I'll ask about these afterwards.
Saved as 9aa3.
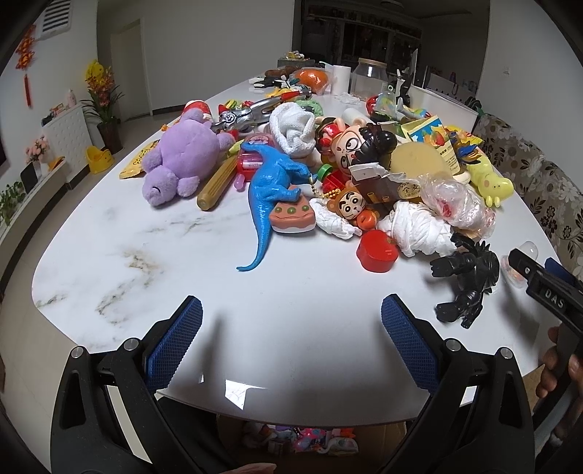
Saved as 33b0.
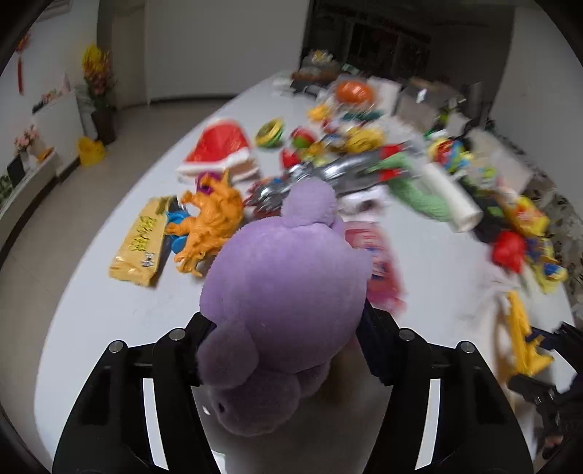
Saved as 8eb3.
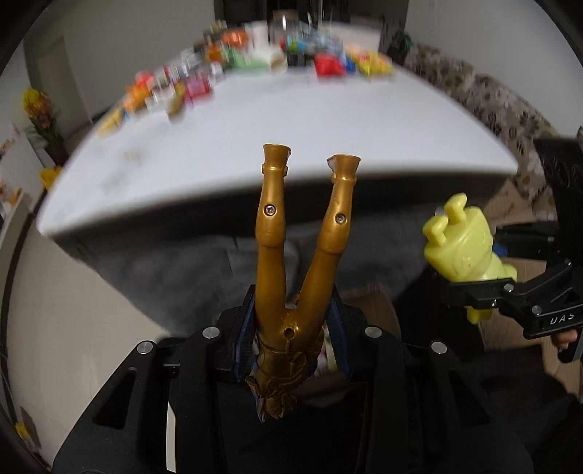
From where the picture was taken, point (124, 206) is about 159 mm away.
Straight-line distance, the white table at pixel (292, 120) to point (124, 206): 197 mm.
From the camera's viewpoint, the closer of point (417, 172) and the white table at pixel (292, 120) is point (417, 172).
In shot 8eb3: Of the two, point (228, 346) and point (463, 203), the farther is point (463, 203).
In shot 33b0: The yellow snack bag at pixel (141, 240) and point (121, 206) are 78 mm apart.
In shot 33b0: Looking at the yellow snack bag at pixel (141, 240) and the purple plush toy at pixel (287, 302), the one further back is the yellow snack bag.
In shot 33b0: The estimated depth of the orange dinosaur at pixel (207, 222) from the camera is 142 mm.
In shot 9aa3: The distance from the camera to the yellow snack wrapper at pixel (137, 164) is 248 mm.
